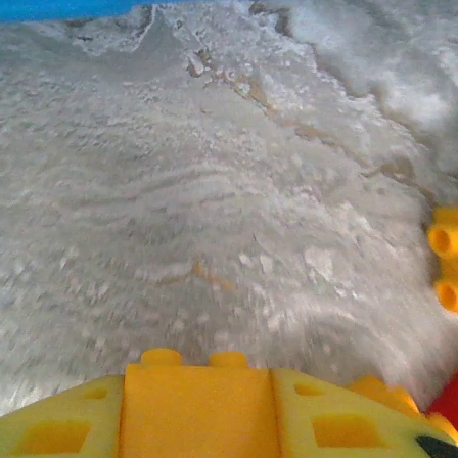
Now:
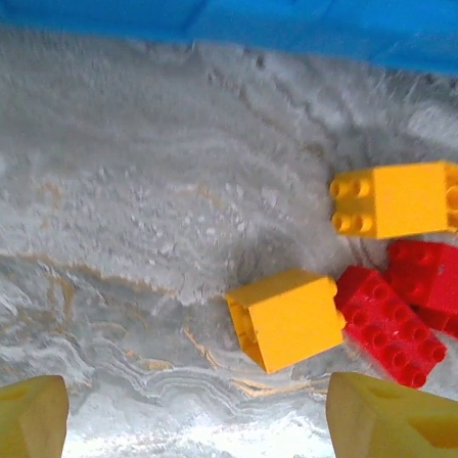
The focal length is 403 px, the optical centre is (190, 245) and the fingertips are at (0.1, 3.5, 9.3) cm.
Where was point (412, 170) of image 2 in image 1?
out of view
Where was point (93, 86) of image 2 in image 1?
out of view
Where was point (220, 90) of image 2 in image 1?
[213, 89]
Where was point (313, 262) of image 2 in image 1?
[403, 359]
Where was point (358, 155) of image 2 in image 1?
out of view
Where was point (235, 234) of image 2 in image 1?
[265, 335]
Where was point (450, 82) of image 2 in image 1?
out of view
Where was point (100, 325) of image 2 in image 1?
out of view
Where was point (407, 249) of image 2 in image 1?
out of view
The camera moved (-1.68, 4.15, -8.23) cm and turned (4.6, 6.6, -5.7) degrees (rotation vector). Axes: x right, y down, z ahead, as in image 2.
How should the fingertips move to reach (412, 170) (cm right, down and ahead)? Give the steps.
In image 1: out of view, so can't triangulate
Depth by eye ≈ 17.9 cm
Right of the camera ≈ 10.0 cm
Down from the camera ≈ -3.4 cm
From the fingertips = (right, down, depth) − fingertips = (10.0, -3.4, 17.9) − (0.1, 3.5, 9.3) = (9.9, -6.9, 8.6) cm
Between the fingers? no
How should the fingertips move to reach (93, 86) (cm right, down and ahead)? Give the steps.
In image 1: out of view, so can't triangulate
Depth by eye ≈ 17.6 cm
Right of the camera = (x − centre x) × depth / focal length = (93 − 190) × 17.6 / 403 = -4.2 cm
Down from the camera = (y − centre y) × depth / focal length = (86 − 245) × 17.6 / 403 = -6.9 cm
From the fingertips = (right, down, depth) − fingertips = (-4.2, -6.9, 17.6) − (0.1, 3.5, 9.3) = (-4.3, -10.4, 8.3) cm
Between the fingers? no
